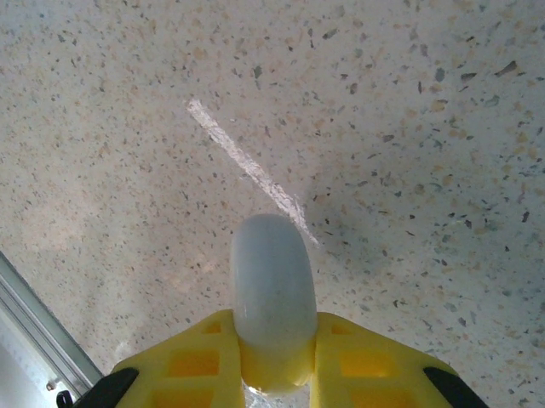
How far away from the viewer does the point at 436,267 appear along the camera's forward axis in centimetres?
11.3

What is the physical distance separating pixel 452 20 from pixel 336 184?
58mm

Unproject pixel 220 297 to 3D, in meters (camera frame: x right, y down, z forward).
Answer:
(-0.027, 0.047, 0.172)

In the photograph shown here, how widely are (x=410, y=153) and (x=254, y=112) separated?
2.25 inches

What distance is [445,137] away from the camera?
9.7 cm

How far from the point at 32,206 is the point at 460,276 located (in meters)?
0.266

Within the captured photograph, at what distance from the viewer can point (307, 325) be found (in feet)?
0.256

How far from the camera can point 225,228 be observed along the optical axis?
6.03 inches

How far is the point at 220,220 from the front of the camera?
15.3 centimetres

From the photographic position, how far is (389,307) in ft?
0.417

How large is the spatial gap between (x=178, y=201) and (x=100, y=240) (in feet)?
0.270

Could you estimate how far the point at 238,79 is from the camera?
12.2 centimetres

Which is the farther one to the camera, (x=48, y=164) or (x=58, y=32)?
(x=48, y=164)

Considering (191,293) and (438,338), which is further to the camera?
(191,293)

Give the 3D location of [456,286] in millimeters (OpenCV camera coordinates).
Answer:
(62, 27, 112)

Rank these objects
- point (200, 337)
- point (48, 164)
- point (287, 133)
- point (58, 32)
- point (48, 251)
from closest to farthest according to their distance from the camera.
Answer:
point (200, 337) < point (287, 133) < point (58, 32) < point (48, 164) < point (48, 251)

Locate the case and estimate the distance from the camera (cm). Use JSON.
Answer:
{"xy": [272, 280], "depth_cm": 7.8}

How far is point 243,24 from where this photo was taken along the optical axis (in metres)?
0.114
